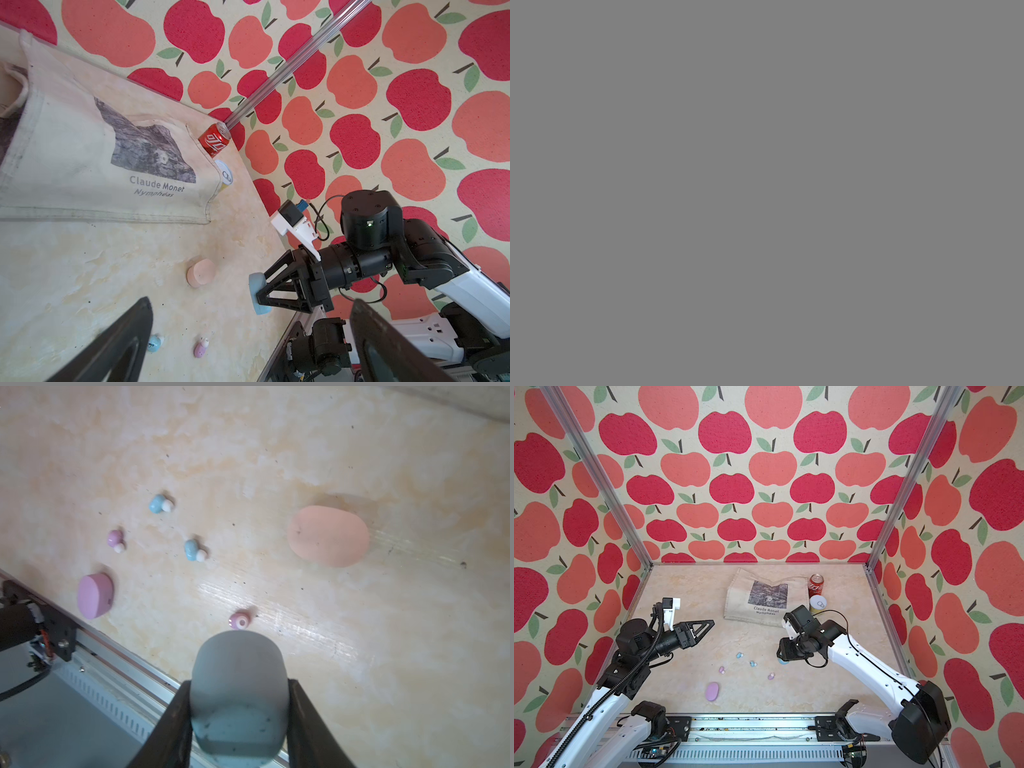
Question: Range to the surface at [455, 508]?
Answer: About 16.7 centimeters

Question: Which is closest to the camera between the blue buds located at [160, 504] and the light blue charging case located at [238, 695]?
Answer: The light blue charging case

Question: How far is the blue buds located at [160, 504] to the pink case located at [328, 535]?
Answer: About 17.5 centimeters

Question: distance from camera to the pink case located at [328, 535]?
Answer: About 17.0 centimeters

